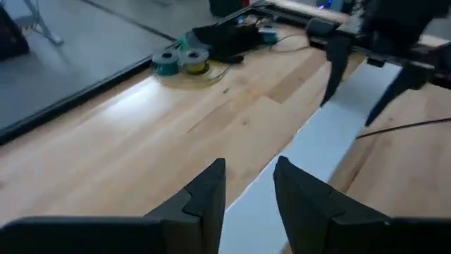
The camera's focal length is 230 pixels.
From the fingertips, how far forward (along the gripper axis) is the white strip?
0.036 m along the approach axis.
how far left-right is the white strip relative to the hand
Should be 0.010 m right.
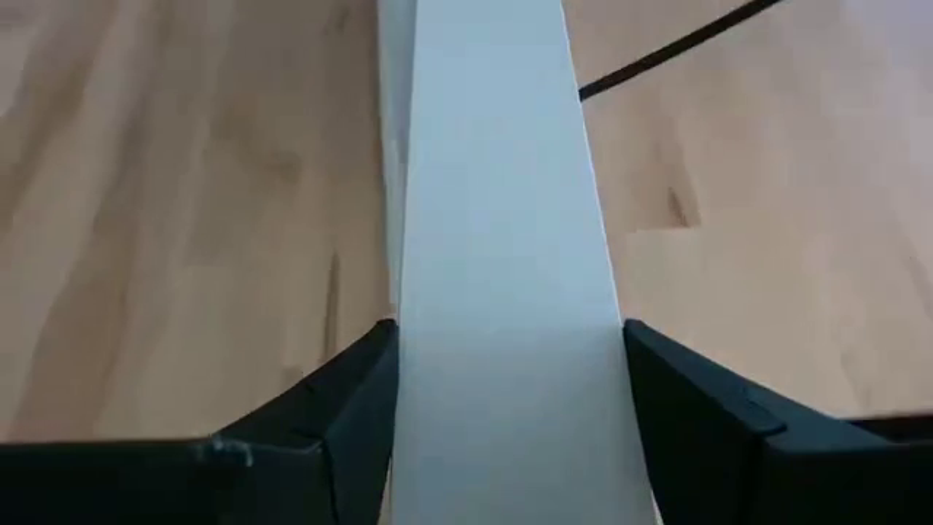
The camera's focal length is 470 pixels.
From the fingertips, how far forward (along the gripper axis) is the thin dark strip @ (604,85)?
0.153 m along the approach axis.
how far left-right is the thin dark strip @ (604,85) relative to the hand
Should be 0.056 m right.
